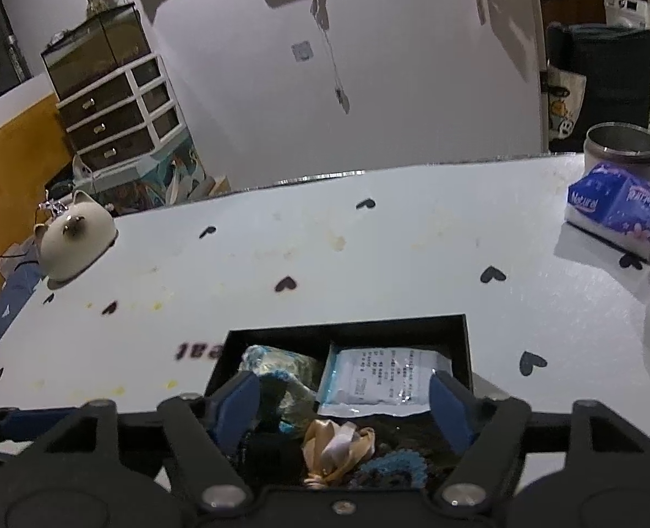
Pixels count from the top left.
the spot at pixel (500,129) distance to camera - 111.9 centimeters
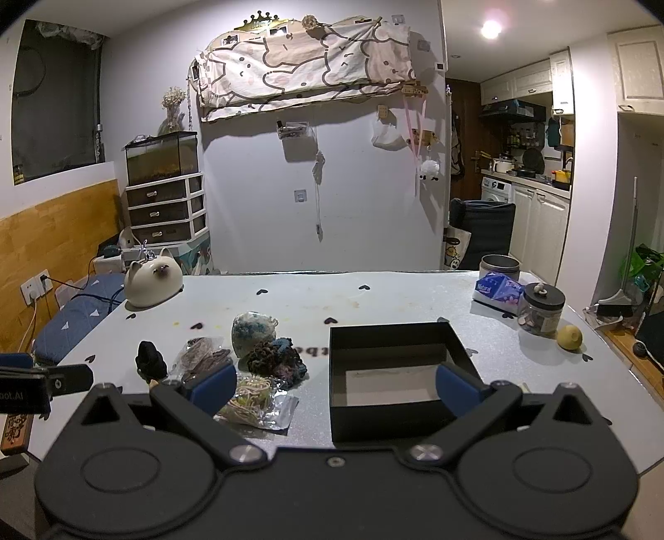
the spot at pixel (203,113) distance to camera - 117.2 centimeters
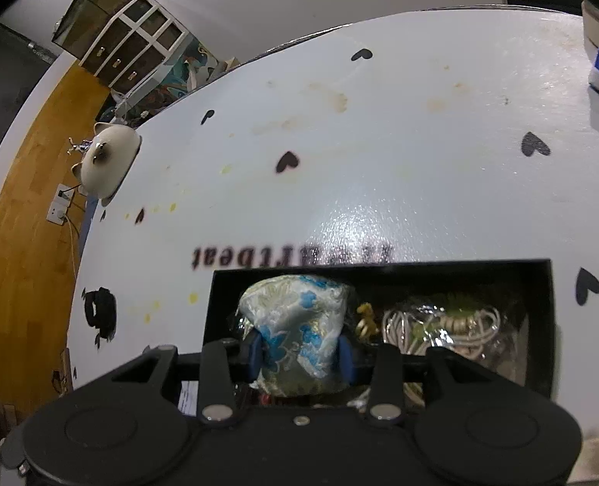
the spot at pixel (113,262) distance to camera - 44.5 centimeters
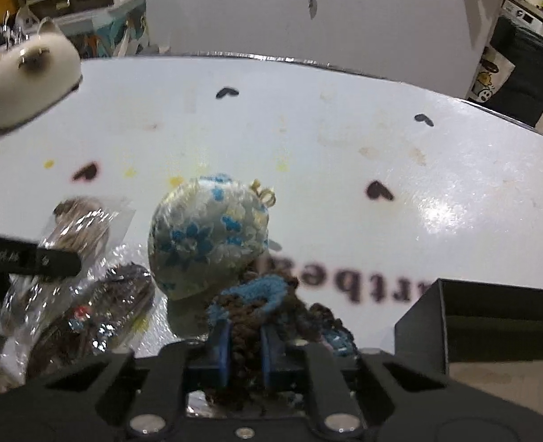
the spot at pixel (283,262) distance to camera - 25.5 centimeters
